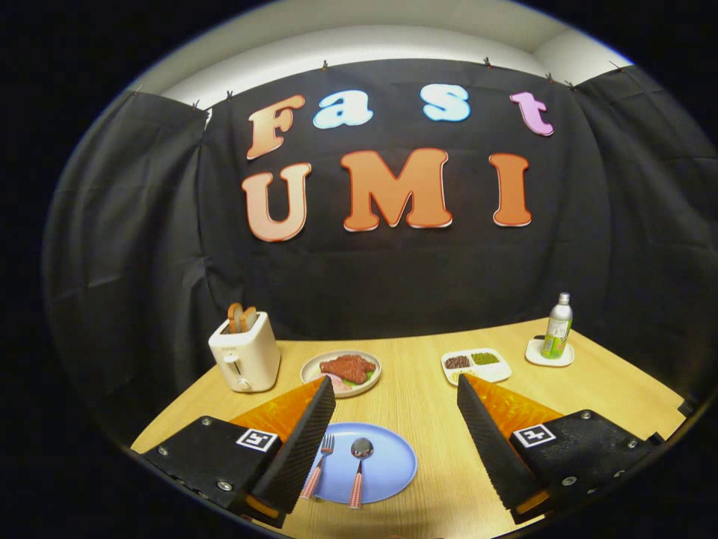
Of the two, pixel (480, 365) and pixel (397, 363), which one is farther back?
Pixel (397, 363)
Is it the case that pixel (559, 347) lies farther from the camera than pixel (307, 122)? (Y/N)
N
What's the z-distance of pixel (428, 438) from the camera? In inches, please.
Around 11.8 inches
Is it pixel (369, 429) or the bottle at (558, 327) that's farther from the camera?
The bottle at (558, 327)
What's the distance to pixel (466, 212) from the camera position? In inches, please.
Around 28.1 inches
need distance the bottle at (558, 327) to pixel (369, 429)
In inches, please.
Around 18.1 inches
